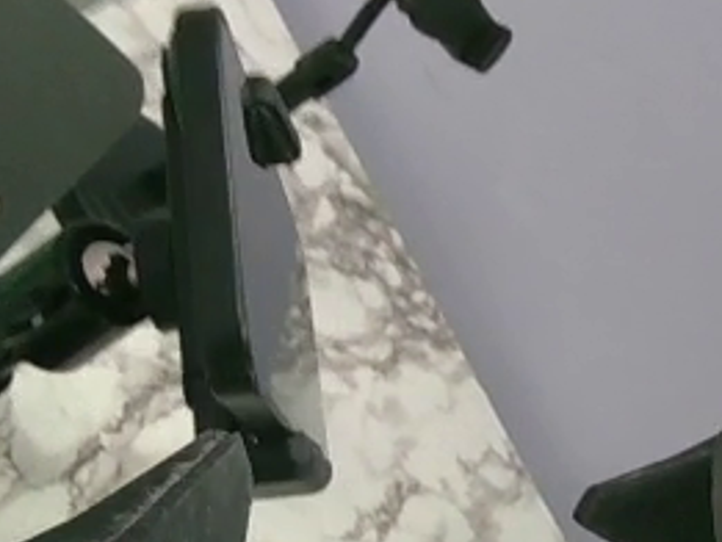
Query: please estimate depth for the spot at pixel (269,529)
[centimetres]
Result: 56.1 cm
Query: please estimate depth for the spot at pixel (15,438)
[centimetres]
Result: 46.8 cm
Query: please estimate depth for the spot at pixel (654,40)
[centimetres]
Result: 76.3 cm
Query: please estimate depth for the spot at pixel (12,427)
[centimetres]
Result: 47.1 cm
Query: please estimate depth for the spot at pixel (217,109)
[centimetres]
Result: 23.0 cm
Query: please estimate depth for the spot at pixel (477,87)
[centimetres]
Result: 83.0 cm
